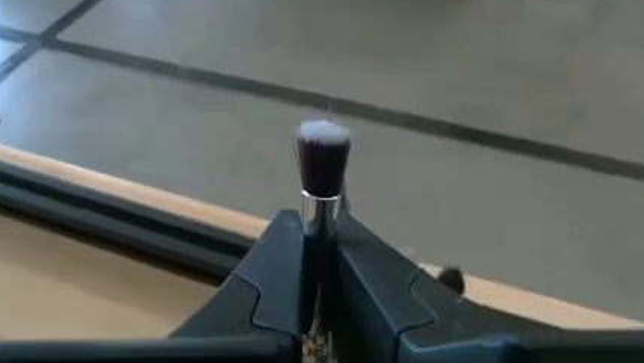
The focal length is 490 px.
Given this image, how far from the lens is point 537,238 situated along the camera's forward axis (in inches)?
53.49

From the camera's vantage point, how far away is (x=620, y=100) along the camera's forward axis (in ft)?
5.813

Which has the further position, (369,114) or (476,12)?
(476,12)

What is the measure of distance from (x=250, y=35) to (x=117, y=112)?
619 millimetres

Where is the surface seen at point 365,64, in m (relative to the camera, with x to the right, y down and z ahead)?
(0.153, -0.430, 1.801)

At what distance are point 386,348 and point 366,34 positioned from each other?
6.475 feet

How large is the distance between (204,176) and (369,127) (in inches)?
21.48

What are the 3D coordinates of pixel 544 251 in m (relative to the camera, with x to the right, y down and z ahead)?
(0.567, 0.177, 1.332)

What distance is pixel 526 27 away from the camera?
80.75 inches

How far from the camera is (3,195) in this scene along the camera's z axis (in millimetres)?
231

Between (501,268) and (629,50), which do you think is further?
(629,50)

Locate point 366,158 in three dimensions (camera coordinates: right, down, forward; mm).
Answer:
(130, -73, 1499)

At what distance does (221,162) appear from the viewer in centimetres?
142.6

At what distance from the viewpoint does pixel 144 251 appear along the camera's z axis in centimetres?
22.8

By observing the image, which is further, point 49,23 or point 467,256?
point 49,23

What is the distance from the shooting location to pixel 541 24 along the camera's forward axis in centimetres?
206.7

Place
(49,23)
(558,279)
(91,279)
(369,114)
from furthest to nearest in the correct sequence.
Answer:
(49,23) → (369,114) → (558,279) → (91,279)

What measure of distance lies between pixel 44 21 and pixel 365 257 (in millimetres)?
2183

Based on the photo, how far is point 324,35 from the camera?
1908 millimetres

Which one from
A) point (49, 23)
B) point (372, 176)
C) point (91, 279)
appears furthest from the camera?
point (49, 23)

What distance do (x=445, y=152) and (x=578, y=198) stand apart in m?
0.380

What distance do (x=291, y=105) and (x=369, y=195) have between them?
17.03 inches

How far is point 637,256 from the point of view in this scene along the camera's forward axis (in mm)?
1346
